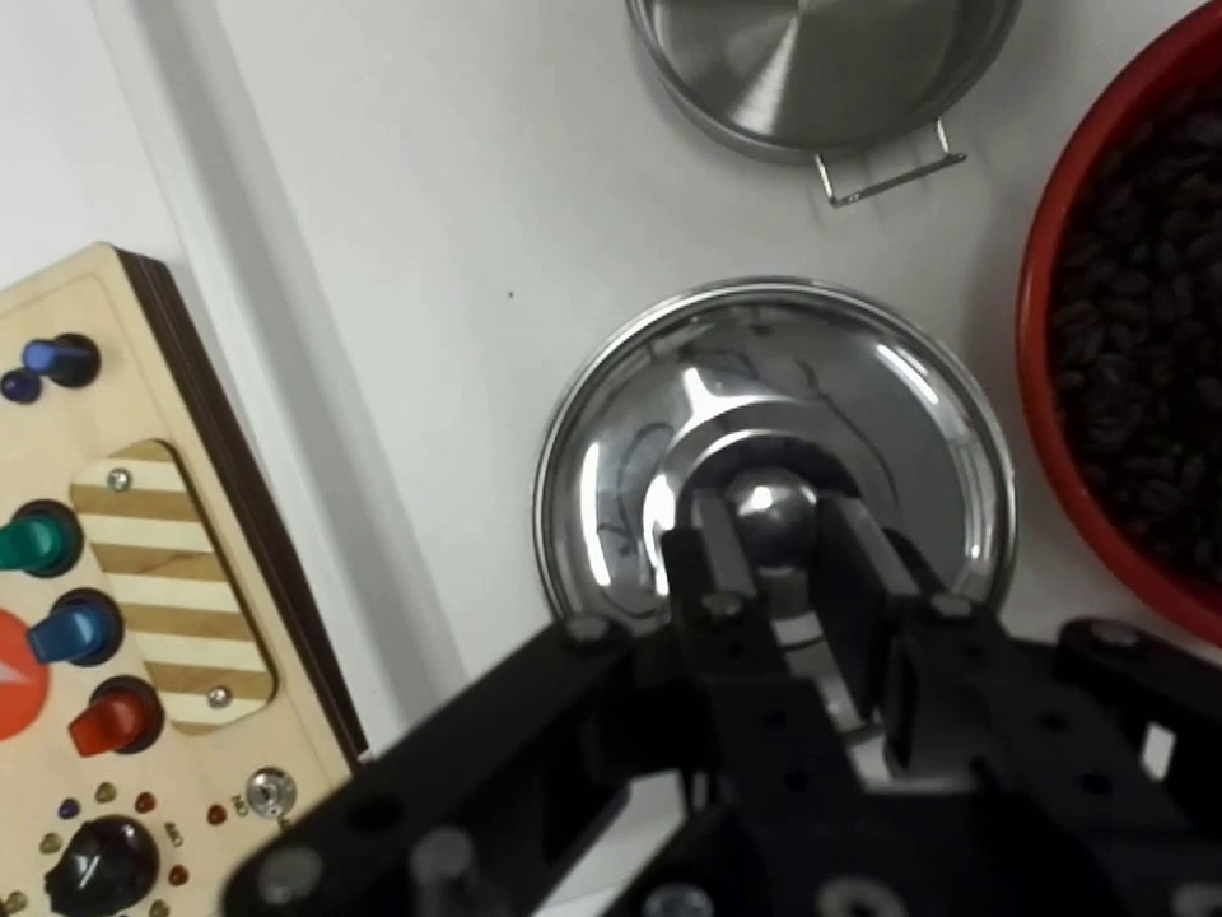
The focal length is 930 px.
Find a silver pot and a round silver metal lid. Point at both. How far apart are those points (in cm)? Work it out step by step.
Silver pot: pixel (810, 78), depth ≈ 26.5 cm
Round silver metal lid: pixel (770, 396), depth ≈ 18.4 cm
Difference in the image plane ≈ 9.9 cm
Depth difference = 26.5 − 18.4 = 8.1 cm
Straight-line distance = √(difference in the image plane² + depth difference²) = √(9.9² + 8.1²) = 12.8 cm
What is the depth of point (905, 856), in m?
0.08
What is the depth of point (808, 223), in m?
0.27
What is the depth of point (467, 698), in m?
0.11
